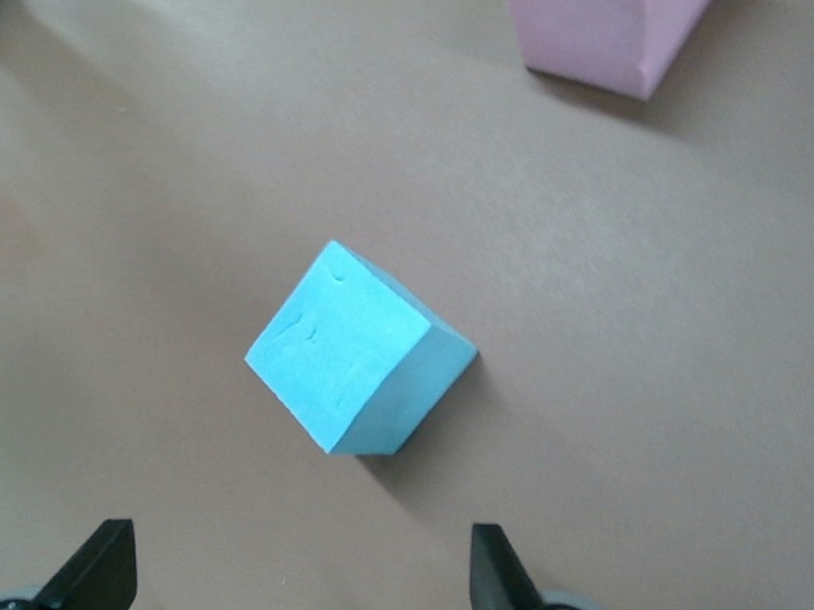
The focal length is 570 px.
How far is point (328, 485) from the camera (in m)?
0.283
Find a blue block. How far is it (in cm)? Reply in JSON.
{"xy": [353, 354], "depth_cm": 22.1}
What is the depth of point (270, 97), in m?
0.354
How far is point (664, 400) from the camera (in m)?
0.221
